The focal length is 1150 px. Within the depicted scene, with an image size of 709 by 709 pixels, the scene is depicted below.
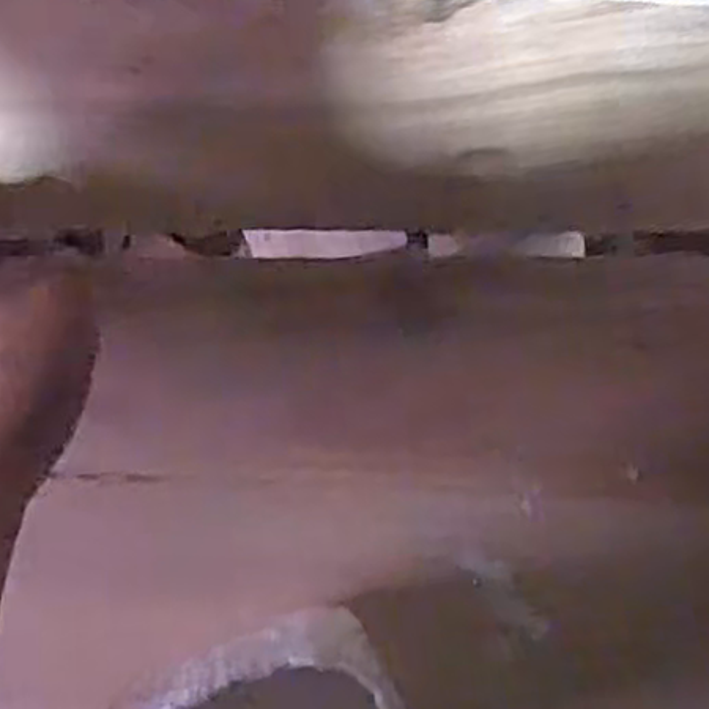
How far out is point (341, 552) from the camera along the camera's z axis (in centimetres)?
51.0

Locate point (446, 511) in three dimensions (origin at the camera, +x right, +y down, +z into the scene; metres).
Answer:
(0.040, 0.067, 0.515)

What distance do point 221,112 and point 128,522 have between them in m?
0.177

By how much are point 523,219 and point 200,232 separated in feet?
0.467

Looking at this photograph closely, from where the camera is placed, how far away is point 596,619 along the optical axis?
547mm

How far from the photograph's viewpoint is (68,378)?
393 millimetres

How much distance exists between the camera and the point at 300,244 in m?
0.505

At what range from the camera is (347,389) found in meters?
0.512

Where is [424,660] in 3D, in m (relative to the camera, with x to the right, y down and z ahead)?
(0.030, 0.127, 0.506)

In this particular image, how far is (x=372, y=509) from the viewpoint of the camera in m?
0.512

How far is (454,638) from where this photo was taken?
1.667ft

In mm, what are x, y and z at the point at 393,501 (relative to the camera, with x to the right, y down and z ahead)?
(17, 62, 512)

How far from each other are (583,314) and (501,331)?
0.124 ft

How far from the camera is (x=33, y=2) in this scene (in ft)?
1.517

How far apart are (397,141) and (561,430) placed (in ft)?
0.487

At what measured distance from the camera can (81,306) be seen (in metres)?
0.400

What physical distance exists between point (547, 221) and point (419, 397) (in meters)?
0.096

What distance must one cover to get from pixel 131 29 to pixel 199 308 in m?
0.123
